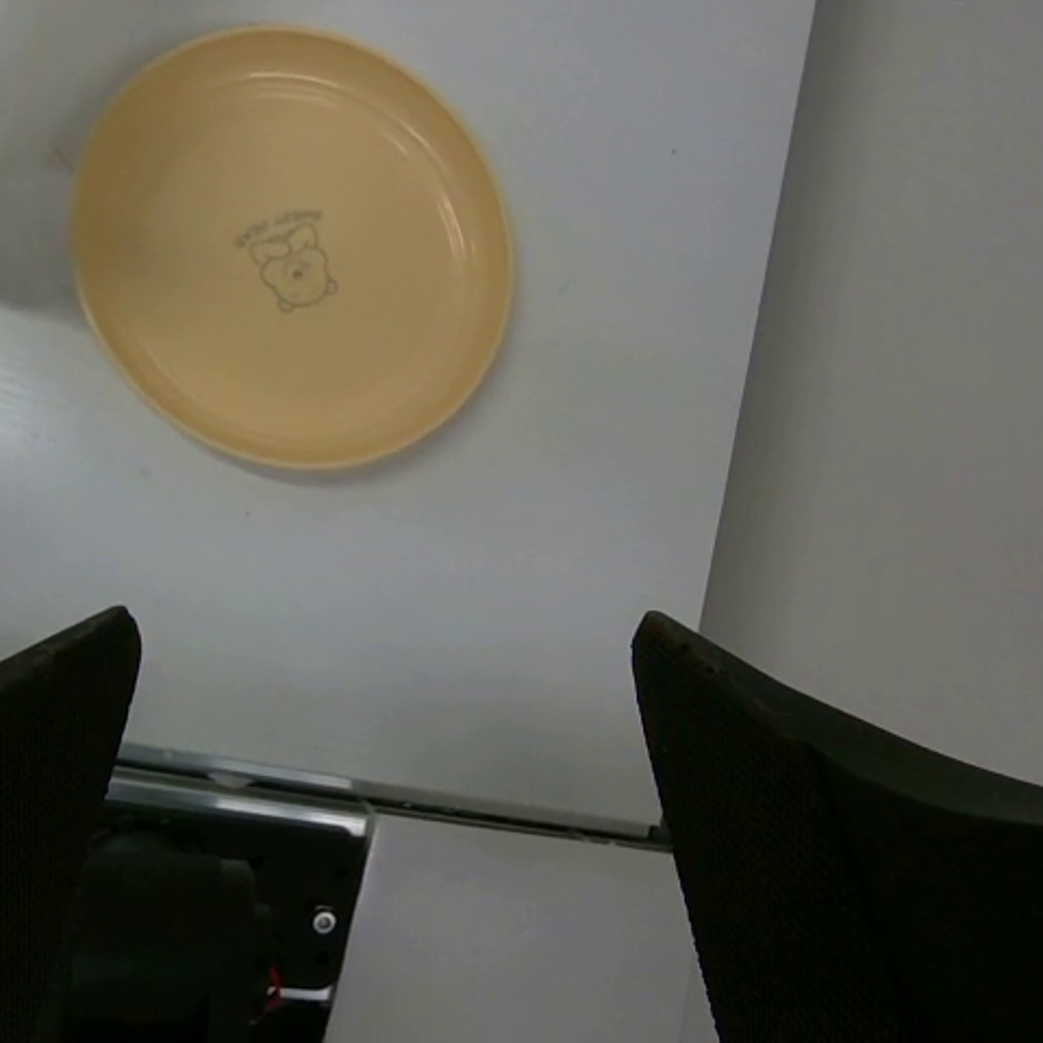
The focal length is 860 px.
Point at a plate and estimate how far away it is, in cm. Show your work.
Pixel: (294, 244)
Endpoints: (123, 93), (463, 403)
Apparent size = √((463 − 123)² + (403 − 93)²) = 460 px
Physical size ≈ 19.9 cm
Distance from the camera = focal length × physical size ÷ apparent size = 860 × 19.9 ÷ 460 = 37.2 cm
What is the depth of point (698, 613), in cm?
46.0
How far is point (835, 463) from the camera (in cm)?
44.1
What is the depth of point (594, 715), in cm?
44.2
